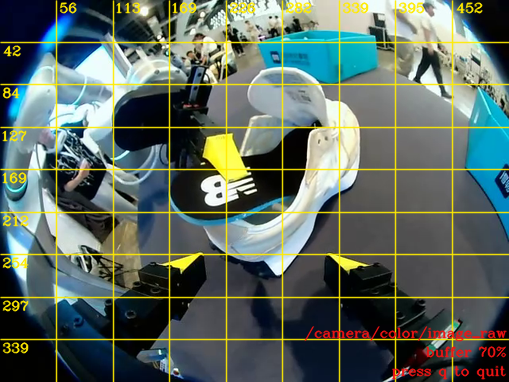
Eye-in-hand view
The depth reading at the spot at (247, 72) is 0.65 metres.
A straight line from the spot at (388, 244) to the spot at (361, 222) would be 0.05 metres long.
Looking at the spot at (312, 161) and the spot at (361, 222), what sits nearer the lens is the spot at (312, 161).
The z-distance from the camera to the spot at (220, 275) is 0.21 metres.
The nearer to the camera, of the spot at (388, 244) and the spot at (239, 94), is the spot at (388, 244).
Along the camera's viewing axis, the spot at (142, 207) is 0.35 metres out.
